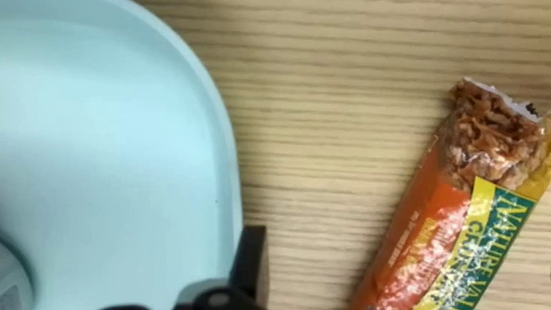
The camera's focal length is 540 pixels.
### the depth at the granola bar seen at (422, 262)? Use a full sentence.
The range from the camera to the granola bar seen at (422, 262) is 19.3 cm.

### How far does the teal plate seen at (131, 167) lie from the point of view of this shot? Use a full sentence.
From the viewpoint of this photo, the teal plate seen at (131, 167) is 22.6 cm away.

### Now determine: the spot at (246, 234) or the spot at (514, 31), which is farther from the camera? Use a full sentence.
Between the spot at (246, 234) and the spot at (514, 31), the object deeper in the scene is the spot at (514, 31).

